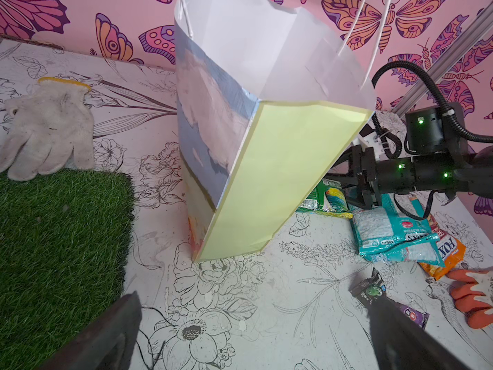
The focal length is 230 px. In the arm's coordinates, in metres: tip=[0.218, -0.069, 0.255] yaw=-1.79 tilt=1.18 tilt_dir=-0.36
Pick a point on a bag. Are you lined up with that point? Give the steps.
Bag: at (246, 163)
Spot straight below the gripper: (182, 359)
Gap right in the picture: about 0.012 m
Gap up in the picture: about 0.116 m
Picture right, in the arm's axes = (cos(yaw), sin(yaw)) = (cos(-1.79), sin(-1.79)) = (-0.217, -0.976)
Picture up, in the arm's axes = (-sin(yaw), cos(yaw)) = (0.976, -0.217)
Move = gap right * picture right + gap up * picture up = 0.012 * (-0.217, -0.976) + 0.116 * (0.976, -0.217) = (0.111, -0.037) m
Goal = tip + move = (0.218, -0.069) + (0.111, -0.037) = (0.329, -0.106) m
Distance to move = sqrt(0.111^2 + (-0.037)^2) = 0.117 m
Lined up (within 0.02 m)? 0.117 >= 0.02, so no
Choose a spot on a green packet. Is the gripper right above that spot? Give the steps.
Green packet: at (325, 200)
Spot straight below the gripper: (182, 359)
Gap right in the picture: about 0.227 m
Gap up in the picture: about 0.233 m
Picture right, in the arm's axes = (cos(yaw), sin(yaw)) = (cos(-1.79), sin(-1.79)) = (-0.217, -0.976)
Picture up, in the arm's axes = (-sin(yaw), cos(yaw)) = (0.976, -0.217)
Move = gap right * picture right + gap up * picture up = 0.227 * (-0.217, -0.976) + 0.233 * (0.976, -0.217) = (0.178, -0.272) m
Goal = tip + move = (0.218, -0.069) + (0.178, -0.272) = (0.396, -0.341) m
Distance to move = sqrt(0.178^2 + (-0.272)^2) = 0.325 m
Lined up (within 0.02 m)? 0.325 >= 0.02, so no
